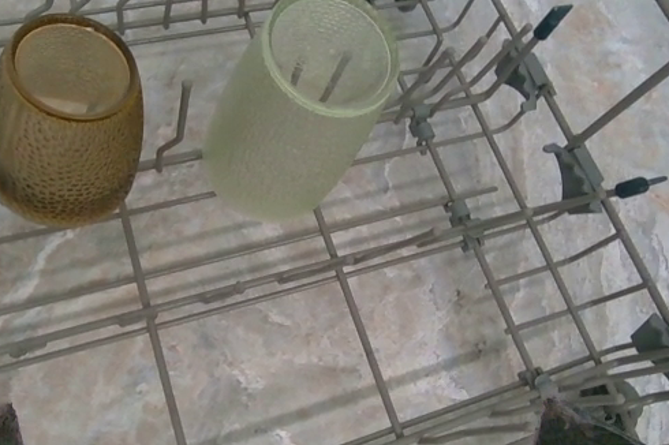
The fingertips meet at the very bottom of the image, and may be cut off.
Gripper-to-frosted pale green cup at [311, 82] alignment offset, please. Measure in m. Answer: 0.013 meters right and 0.034 meters up to line up with the frosted pale green cup at [311, 82].
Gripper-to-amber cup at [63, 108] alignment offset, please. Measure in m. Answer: 0.081 meters left and 0.027 meters up to line up with the amber cup at [63, 108].
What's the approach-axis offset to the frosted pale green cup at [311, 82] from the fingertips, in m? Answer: 0.145 meters from the fingertips.
